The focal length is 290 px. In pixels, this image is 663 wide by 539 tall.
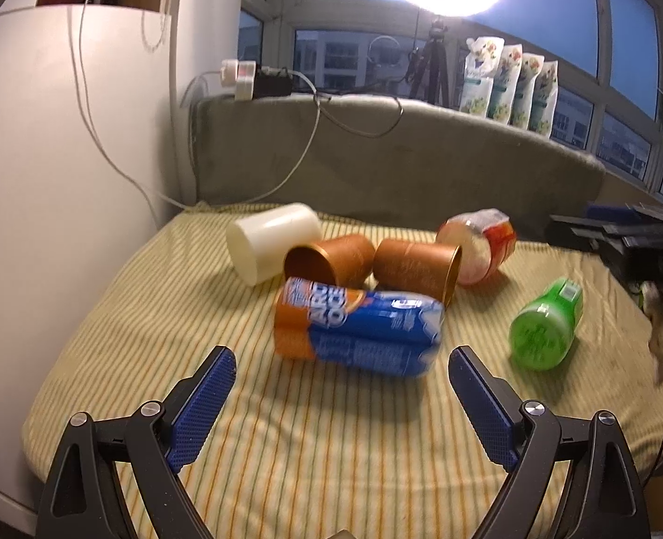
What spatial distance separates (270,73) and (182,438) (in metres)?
0.518

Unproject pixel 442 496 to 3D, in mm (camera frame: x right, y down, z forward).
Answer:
(71, 149, 134)

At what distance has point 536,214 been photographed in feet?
1.496

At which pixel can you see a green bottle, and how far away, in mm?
(546, 328), 195 mm

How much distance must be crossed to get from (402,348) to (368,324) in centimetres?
2.9

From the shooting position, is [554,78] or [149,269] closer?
[149,269]

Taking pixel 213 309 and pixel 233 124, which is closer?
pixel 213 309

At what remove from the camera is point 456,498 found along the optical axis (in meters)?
0.131

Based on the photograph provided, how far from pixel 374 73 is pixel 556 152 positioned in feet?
2.910

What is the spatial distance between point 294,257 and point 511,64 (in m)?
0.659

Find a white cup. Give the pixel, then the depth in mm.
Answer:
(273, 241), 284 mm

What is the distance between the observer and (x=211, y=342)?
0.783 ft

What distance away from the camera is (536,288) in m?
0.327

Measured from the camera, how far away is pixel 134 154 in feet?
1.165

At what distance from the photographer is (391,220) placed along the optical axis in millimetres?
485

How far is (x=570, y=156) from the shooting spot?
1.252 feet

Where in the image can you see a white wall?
(67, 169)

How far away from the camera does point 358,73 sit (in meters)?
0.995

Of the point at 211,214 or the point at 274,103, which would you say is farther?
the point at 211,214

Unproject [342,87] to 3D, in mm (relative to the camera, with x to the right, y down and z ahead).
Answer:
(38, -766, 1035)
